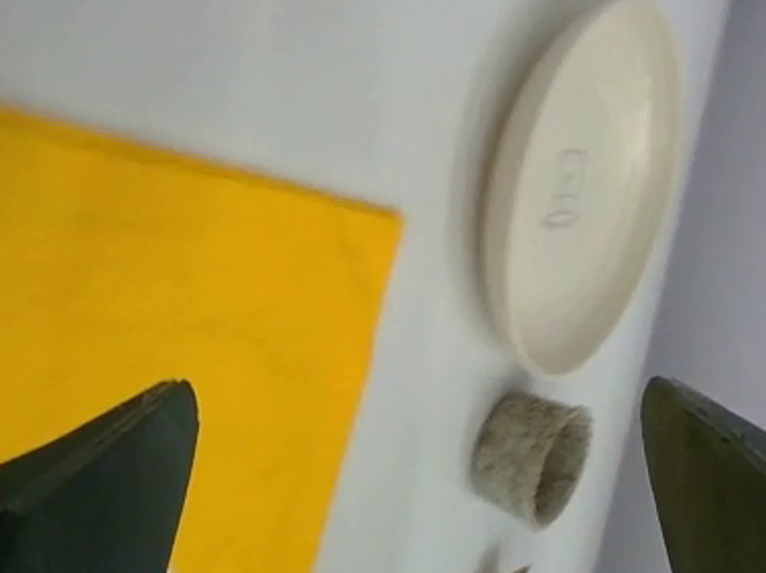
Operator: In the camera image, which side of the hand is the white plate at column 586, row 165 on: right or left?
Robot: right
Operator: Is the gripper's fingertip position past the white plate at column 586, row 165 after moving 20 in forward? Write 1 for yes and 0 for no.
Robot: 1
